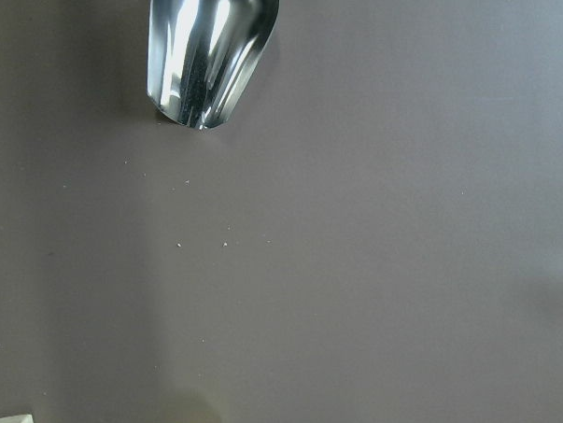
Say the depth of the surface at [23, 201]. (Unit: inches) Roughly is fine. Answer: ~14 in
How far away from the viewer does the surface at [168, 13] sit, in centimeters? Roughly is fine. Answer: ~33 cm
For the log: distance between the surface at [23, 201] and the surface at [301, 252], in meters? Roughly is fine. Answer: ~0.24 m
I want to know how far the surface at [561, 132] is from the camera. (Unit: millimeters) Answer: ~406 mm
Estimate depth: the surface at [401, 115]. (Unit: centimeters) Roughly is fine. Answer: ~39 cm
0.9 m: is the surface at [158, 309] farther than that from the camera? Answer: no
